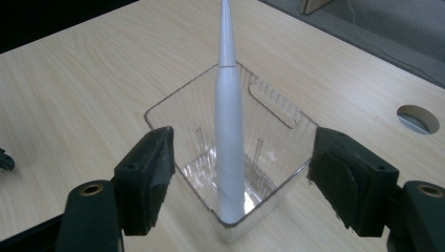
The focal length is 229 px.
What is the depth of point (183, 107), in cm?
20.2
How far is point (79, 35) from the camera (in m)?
0.428
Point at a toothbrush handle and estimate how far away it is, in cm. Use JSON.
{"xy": [229, 130], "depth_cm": 18.7}
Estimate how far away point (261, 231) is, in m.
0.224
